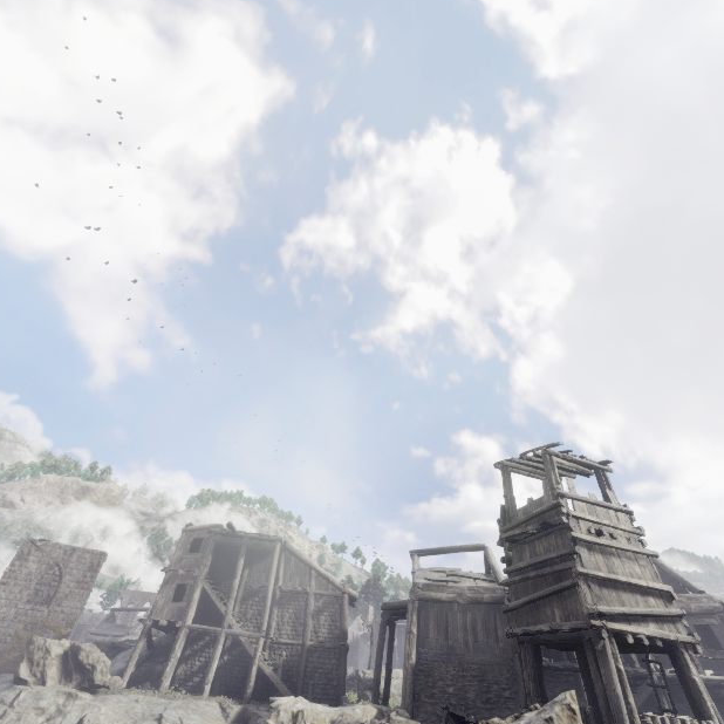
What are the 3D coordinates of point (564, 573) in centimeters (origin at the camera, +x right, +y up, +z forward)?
(635, -676, 1180)

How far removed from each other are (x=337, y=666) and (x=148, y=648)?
12.0m

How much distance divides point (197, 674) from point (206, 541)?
7317 mm

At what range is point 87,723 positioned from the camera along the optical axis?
625 inches

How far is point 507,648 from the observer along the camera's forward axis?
18.0m

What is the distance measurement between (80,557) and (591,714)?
3705 cm

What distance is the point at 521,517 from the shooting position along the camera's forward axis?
14.3 meters

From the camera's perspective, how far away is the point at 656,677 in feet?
48.6

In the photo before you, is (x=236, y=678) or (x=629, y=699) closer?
(x=629, y=699)

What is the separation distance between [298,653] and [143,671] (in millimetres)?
9012

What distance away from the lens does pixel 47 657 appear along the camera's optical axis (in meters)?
18.1

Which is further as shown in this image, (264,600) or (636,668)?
(264,600)

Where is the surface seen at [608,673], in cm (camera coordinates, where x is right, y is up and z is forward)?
(641, -818, 976)

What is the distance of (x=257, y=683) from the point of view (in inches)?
903

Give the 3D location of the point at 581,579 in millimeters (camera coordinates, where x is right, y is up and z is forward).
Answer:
(6526, -6561, 11150)

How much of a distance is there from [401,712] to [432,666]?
9.18 metres

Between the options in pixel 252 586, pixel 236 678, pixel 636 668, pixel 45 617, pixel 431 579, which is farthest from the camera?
pixel 45 617

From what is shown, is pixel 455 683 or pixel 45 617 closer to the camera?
pixel 455 683

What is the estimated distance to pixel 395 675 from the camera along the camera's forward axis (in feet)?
100

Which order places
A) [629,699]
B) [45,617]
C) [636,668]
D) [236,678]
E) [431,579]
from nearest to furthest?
[629,699], [636,668], [431,579], [236,678], [45,617]

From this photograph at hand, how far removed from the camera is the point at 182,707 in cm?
1830

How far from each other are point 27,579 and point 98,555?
453cm

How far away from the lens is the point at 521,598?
515 inches
